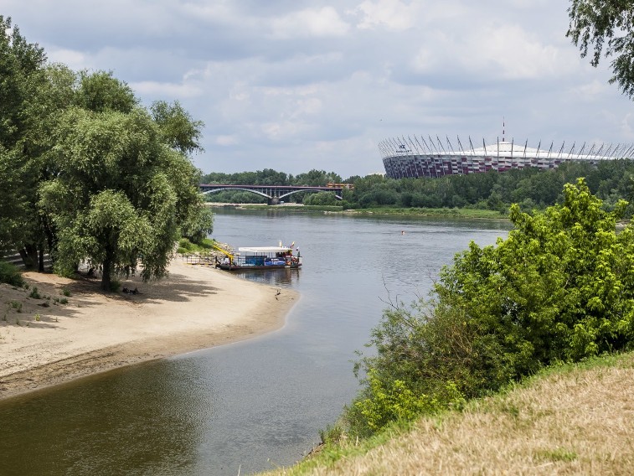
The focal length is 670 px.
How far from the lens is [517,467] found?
454 inches

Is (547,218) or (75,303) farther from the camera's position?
(75,303)

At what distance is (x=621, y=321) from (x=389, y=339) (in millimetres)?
7678

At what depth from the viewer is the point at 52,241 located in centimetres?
5018

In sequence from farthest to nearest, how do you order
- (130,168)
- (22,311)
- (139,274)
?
(139,274) > (130,168) > (22,311)

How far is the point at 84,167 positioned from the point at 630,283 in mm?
33830

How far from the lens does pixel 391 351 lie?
23128 millimetres

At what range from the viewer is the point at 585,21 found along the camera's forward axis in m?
27.2

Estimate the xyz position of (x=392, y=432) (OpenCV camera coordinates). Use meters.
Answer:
(1.71, 4.42, 15.13)

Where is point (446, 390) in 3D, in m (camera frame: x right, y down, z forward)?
(3.86, 4.52, 19.76)

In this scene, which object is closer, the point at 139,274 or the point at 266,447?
the point at 266,447

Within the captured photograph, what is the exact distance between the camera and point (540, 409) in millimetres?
15035

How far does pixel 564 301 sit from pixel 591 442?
9.48 metres

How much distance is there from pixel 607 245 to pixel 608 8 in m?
10.3

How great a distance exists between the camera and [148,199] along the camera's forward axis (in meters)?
45.6

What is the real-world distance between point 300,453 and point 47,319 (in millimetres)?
19371

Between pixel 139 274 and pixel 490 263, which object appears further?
pixel 139 274

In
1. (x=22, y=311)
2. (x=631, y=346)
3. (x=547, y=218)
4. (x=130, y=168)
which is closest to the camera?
(x=631, y=346)

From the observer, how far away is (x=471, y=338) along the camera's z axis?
21926 millimetres

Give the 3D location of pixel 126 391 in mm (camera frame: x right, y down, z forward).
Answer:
(-8288, 6702, 29265)

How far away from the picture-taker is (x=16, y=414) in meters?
25.9

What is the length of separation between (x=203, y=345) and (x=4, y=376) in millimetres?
11544

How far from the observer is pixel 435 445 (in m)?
13.0
